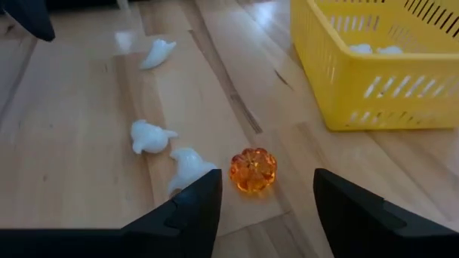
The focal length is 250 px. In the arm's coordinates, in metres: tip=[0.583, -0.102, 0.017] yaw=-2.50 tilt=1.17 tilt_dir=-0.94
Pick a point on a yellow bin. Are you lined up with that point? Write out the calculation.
Yellow bin: at (415, 89)
Spot straight below the gripper: (266, 184)
Error right in the picture: about 0.074 m
Error up in the picture: about 0.037 m
Picture right, in the arm's axes = (cos(yaw), sin(yaw)) = (cos(-2.50), sin(-2.50)) = (-0.801, -0.598)
Picture up, in the arm's axes = (-sin(yaw), cos(yaw)) = (0.598, -0.801)
Move = error right * picture right + error up * picture up = 0.074 * (-0.801, -0.598) + 0.037 * (0.598, -0.801) = (-0.037, -0.074) m
New position = tip + move = (0.583, -0.102) + (-0.037, -0.074) = (0.546, -0.176) m
Distance to move = sqrt((-0.037)^2 + (-0.074)^2) = 0.083 m
Lined up (within 0.02 m)? 0.083 >= 0.02, so no
